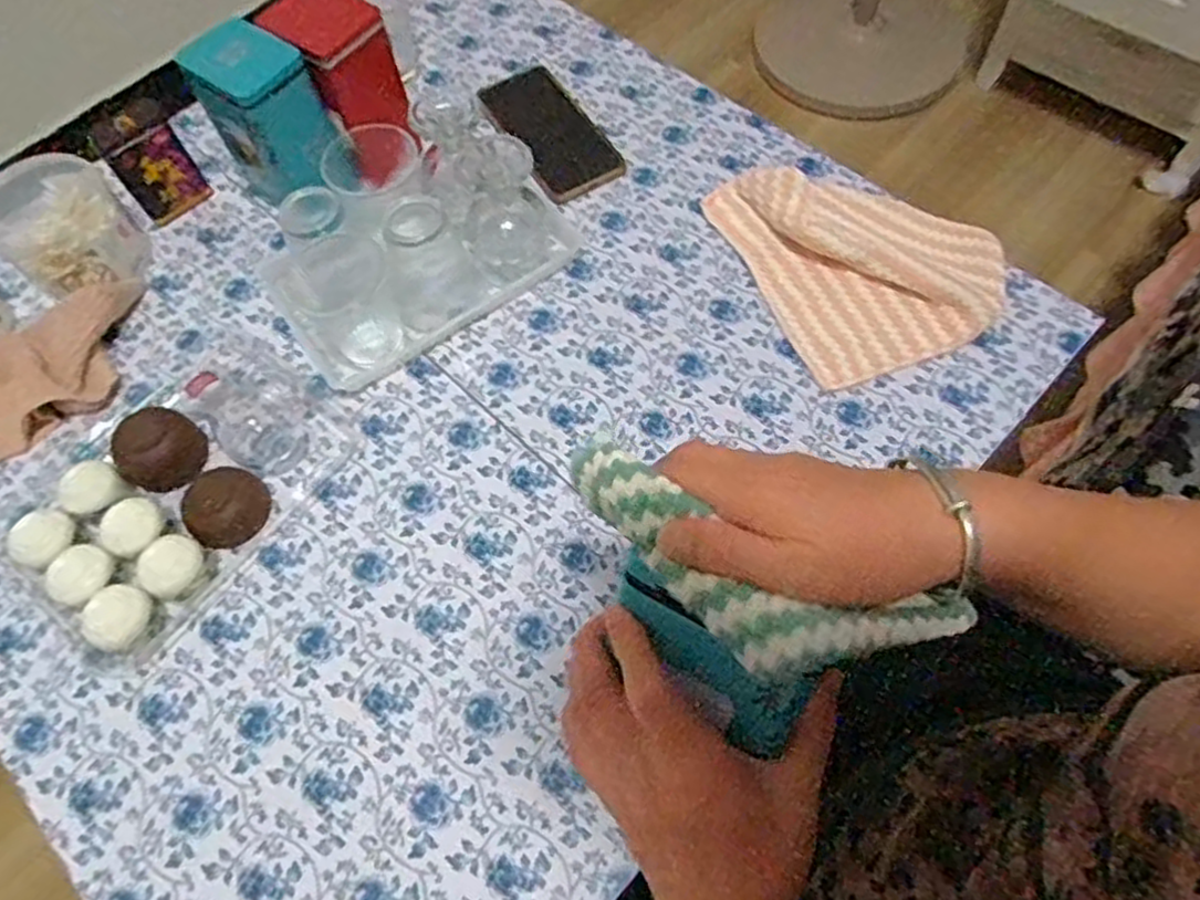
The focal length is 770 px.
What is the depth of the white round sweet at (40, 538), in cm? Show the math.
Edge pixels: (13, 561), (66, 513)
Real size ~ 5.1 cm
Size in the image = sqrt((66 - 13)**2 + (561 - 513)**2) = 72 px
Distance from the camera = focal length * real size / size in the image = 770 * 5.1 / 72 = 54.5 cm
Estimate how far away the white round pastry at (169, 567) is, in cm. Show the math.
Edge pixels: (132, 567), (206, 567)
Real size ~ 5.1 cm
Size in the image = 206 - 132 = 74 px
Distance from the camera = focal length * real size / size in the image = 770 * 5.1 / 74 = 53.1 cm
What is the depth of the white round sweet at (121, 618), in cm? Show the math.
Edge pixels: (77, 618), (152, 618)
Real size ~ 5.0 cm
Size in the image = 152 - 77 = 75 px
Distance from the camera = focal length * real size / size in the image = 770 * 5.0 / 75 = 51.3 cm
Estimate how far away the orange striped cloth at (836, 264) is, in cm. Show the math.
Edge pixels: (722, 236), (997, 238)
Real size ~ 22.5 cm
Size in the image = sqrt((997 - 722)**2 + (238 - 236)**2) = 275 px
Distance from the camera = focal length * real size / size in the image = 770 * 22.5 / 275 = 63.0 cm
